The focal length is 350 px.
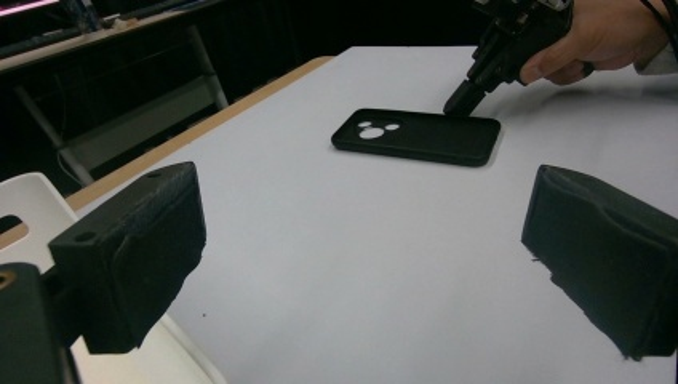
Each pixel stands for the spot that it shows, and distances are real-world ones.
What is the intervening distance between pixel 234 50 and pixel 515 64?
92.58 inches

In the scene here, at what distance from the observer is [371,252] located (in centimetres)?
26.0

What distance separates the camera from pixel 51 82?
4.974ft

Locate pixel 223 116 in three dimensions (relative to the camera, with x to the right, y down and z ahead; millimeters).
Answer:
(-197, -130, 591)

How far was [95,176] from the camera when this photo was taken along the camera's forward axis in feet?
5.17

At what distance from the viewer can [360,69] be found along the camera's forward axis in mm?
595

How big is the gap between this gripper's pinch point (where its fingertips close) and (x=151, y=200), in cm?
6.3

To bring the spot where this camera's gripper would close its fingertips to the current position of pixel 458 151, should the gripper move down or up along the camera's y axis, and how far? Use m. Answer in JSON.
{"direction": "up", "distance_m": 0.042}

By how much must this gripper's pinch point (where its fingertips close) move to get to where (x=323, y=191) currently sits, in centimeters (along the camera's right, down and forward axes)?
(-2.4, -0.3, 22.1)

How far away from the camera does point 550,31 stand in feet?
1.00

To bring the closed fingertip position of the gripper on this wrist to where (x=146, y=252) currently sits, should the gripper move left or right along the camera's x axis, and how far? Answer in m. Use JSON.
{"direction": "left", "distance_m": 0.049}

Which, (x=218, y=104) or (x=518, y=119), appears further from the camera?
(x=218, y=104)

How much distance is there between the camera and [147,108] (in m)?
1.68

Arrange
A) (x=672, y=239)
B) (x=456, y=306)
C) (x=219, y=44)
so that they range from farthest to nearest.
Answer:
(x=219, y=44)
(x=456, y=306)
(x=672, y=239)

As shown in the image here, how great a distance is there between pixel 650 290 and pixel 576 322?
0.535 ft

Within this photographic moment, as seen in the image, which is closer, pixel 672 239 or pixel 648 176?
pixel 672 239

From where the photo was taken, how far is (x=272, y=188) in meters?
0.35

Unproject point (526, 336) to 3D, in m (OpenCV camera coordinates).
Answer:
(0.103, 0.079, 0.189)

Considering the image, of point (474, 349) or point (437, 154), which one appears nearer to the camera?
point (474, 349)

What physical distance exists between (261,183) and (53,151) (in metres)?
1.56

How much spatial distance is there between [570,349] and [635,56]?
1.015ft

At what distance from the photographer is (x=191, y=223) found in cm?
8.8

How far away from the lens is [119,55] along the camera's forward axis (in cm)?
174.8

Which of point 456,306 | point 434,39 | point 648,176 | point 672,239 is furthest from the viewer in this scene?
point 434,39

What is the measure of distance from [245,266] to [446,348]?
0.519ft

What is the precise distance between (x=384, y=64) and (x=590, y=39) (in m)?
0.33

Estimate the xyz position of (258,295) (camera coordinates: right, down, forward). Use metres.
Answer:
(-0.057, 0.073, 0.247)
